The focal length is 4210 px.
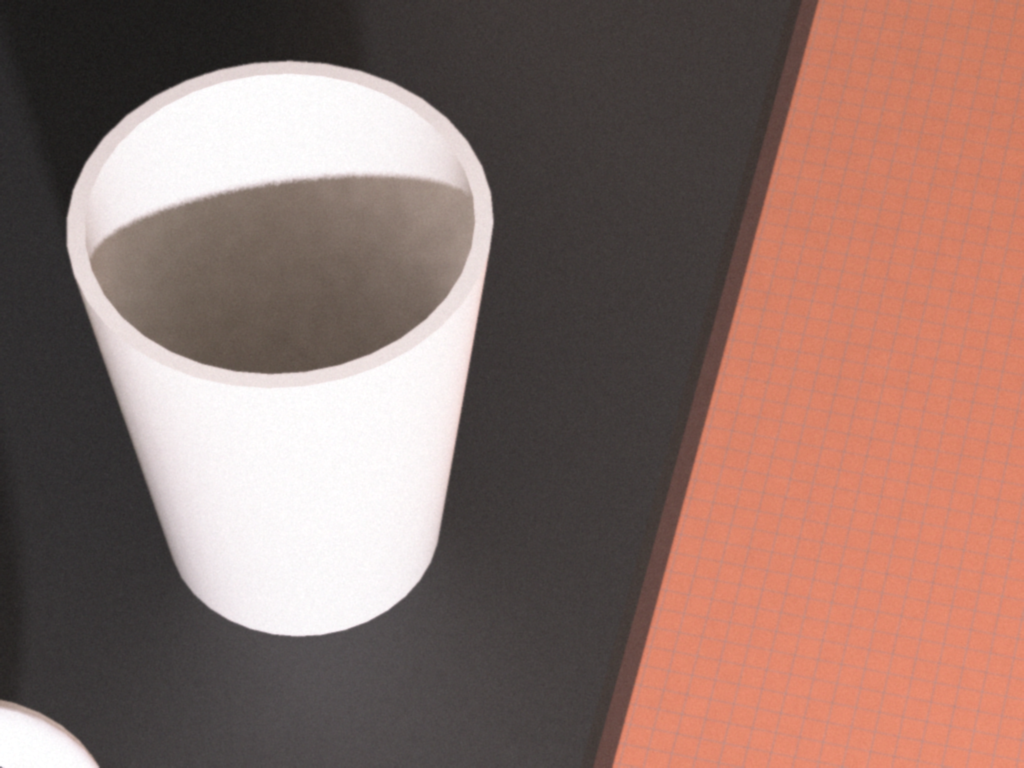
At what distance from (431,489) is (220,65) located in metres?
0.141

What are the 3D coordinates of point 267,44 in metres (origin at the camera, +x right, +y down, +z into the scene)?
(-0.050, -0.069, 0.857)

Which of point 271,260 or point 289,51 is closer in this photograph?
point 271,260

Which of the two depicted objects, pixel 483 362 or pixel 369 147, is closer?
pixel 369 147

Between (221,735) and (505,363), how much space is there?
9.8cm

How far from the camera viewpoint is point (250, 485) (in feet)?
2.365

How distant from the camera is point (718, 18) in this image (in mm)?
860

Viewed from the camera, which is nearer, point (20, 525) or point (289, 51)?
point (20, 525)

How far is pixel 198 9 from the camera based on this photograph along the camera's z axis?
0.863 metres

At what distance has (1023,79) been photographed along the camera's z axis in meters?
1.737

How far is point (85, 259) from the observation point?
0.709 m

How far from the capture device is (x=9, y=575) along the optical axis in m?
0.777

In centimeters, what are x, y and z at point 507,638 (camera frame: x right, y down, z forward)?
(-0.1, 4.6, 76.7)

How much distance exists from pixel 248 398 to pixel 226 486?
33mm

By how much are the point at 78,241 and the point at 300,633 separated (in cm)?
9.6

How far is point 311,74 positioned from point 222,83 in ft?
0.051

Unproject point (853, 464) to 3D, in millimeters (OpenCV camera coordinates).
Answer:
(131, 31, 1617)

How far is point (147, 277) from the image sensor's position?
0.747 metres

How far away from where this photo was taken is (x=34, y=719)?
2.144ft

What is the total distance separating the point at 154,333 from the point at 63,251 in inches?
2.92

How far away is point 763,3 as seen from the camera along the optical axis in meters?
0.863
